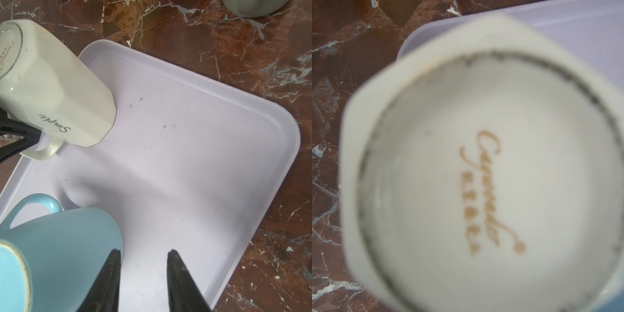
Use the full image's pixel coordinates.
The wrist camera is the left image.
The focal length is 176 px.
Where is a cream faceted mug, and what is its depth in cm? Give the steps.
Position in the image: (49, 89)
Edges: (5, 110), (82, 62)
Apparent size = sqrt((82 - 5)^2 + (110 - 62)^2) = 91 px
Real size ≈ 7.7 cm
Distance from the camera = focal length * real size / apparent size = 176 * 7.7 / 91 = 14.9 cm
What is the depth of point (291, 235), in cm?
15.2
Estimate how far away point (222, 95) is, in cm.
18.5
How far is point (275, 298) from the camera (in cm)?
14.8
